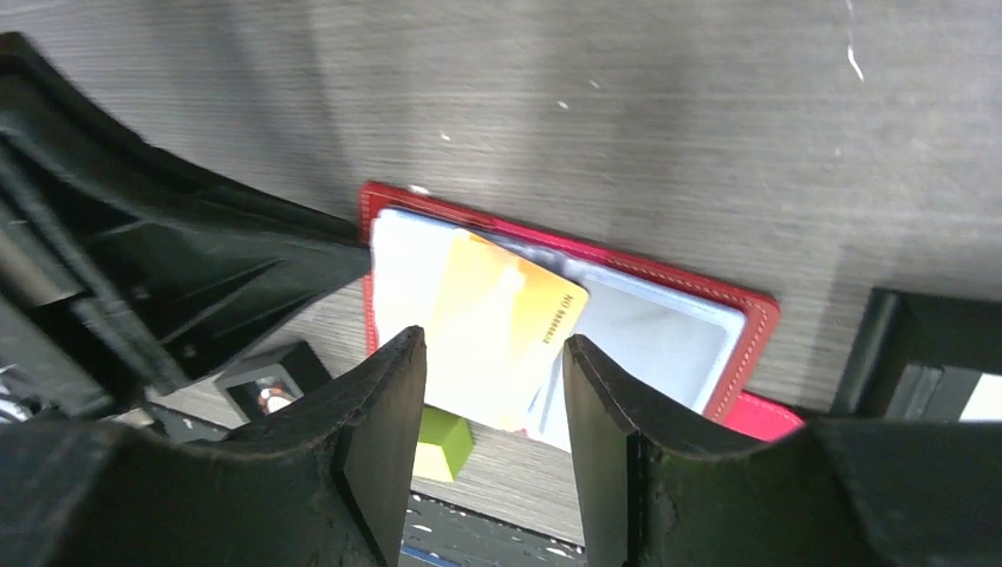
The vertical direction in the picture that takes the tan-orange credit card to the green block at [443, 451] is down.
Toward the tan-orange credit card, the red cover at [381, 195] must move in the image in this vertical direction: down.
